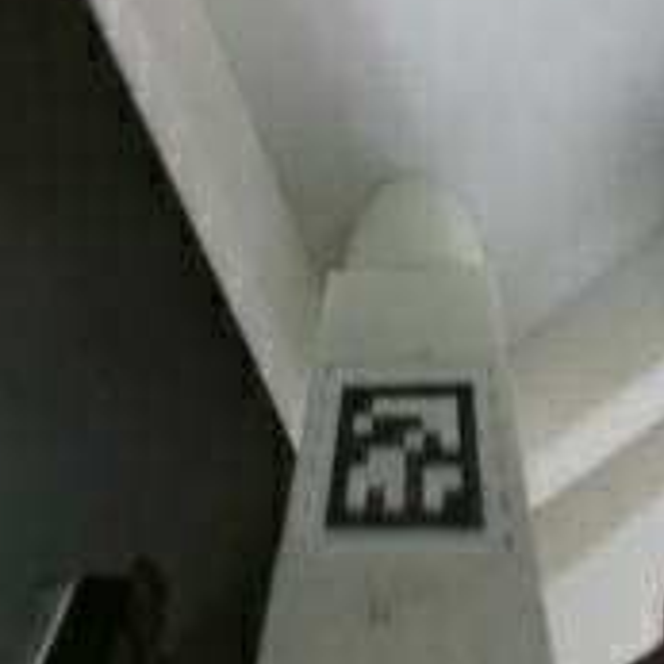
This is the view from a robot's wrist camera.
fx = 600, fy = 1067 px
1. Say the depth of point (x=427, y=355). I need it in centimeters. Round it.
10 centimeters
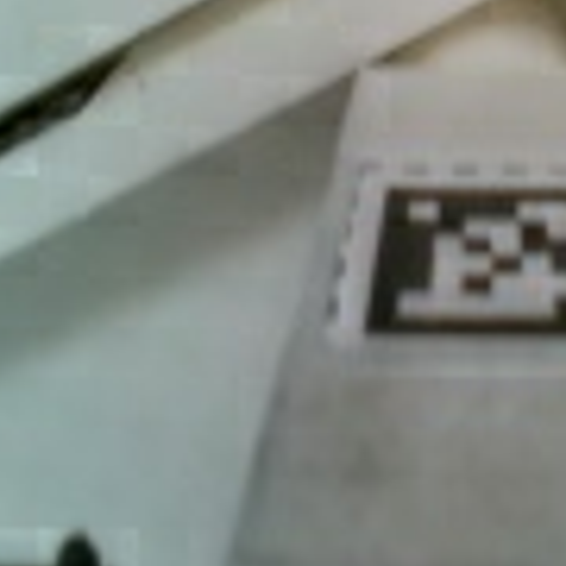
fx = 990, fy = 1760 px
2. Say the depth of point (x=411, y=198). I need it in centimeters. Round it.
9 centimeters
